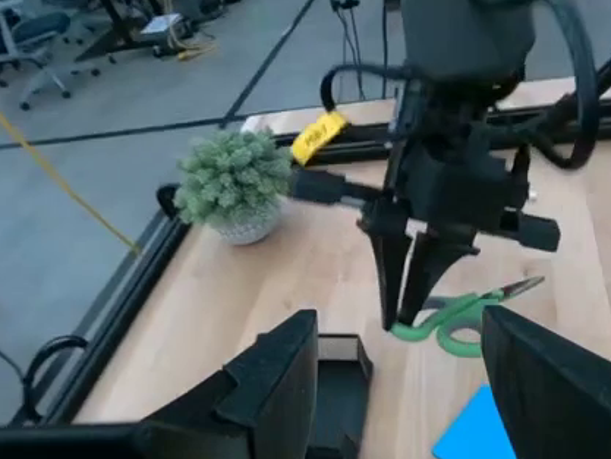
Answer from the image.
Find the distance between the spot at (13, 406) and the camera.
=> ~179 centimetres
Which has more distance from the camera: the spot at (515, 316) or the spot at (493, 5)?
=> The spot at (493, 5)
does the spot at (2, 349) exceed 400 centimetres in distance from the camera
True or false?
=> False
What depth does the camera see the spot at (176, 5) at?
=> ~477 centimetres
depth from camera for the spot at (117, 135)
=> ~338 centimetres
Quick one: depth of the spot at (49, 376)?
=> ~163 centimetres
